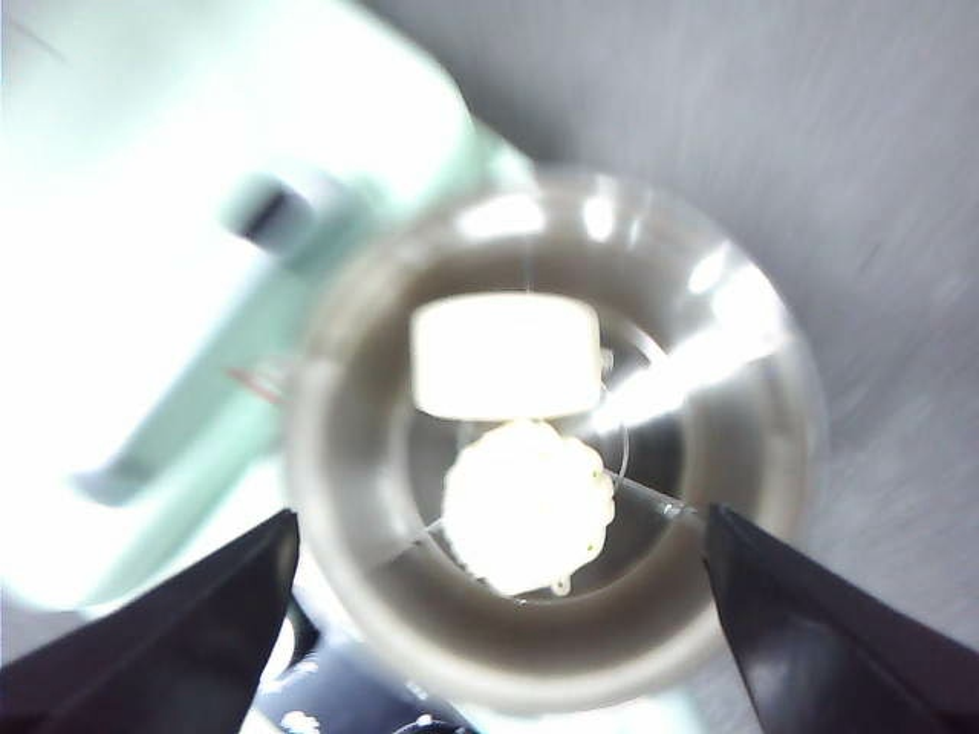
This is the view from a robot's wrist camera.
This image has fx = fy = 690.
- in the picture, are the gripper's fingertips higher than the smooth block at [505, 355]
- No.
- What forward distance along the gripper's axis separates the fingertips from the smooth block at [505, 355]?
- ~9.6 centimeters.
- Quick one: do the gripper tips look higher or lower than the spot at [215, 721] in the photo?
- Higher.
